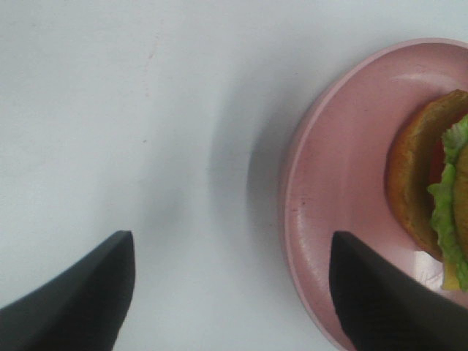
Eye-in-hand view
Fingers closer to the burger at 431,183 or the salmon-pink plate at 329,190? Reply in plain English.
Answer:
It would be the salmon-pink plate.
